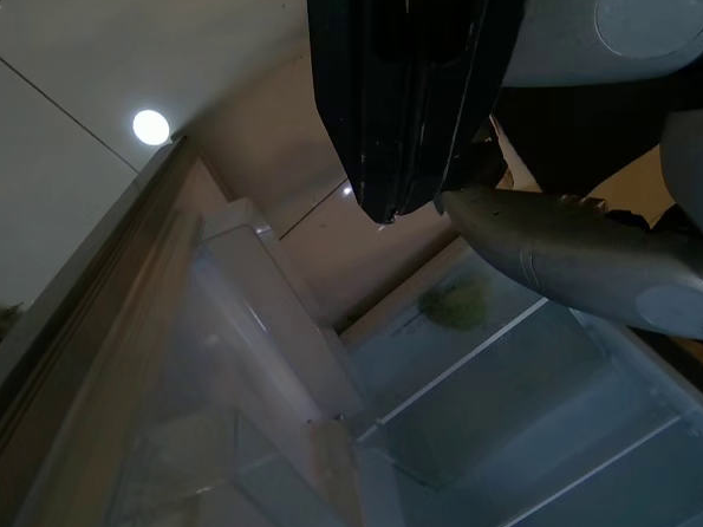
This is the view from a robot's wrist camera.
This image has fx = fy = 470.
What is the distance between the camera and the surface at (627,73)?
25.1 centimeters
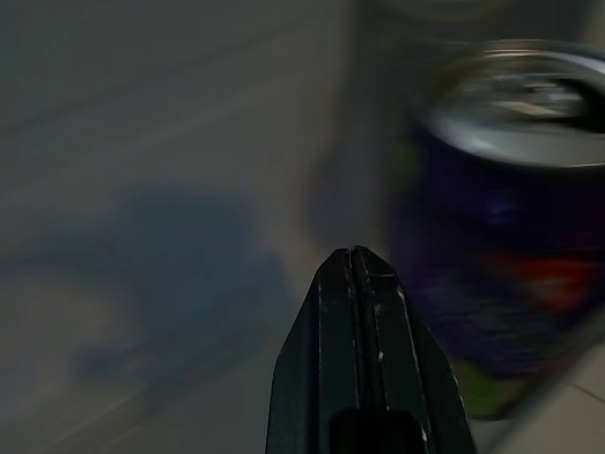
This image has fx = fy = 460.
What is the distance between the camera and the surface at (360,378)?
7.0 centimeters
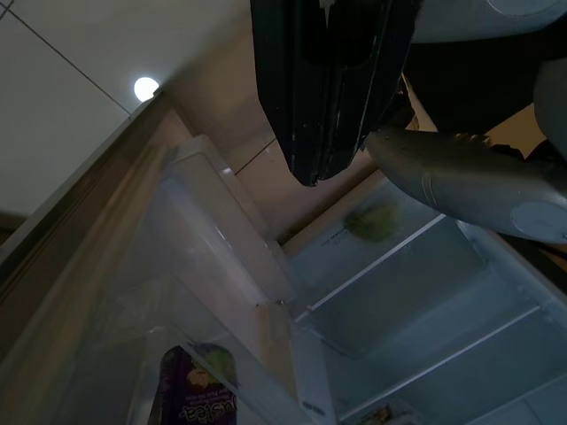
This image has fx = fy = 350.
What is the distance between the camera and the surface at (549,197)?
31.5 centimeters
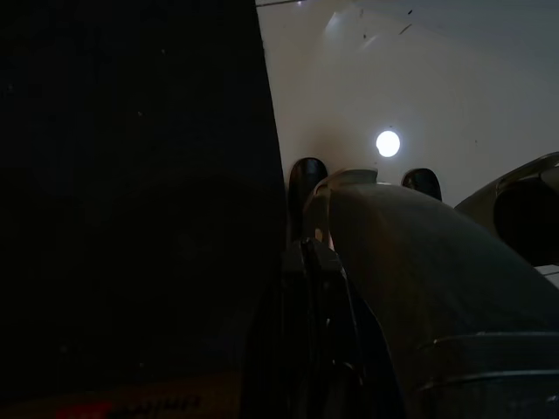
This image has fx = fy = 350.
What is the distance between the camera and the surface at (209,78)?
58.4 centimeters
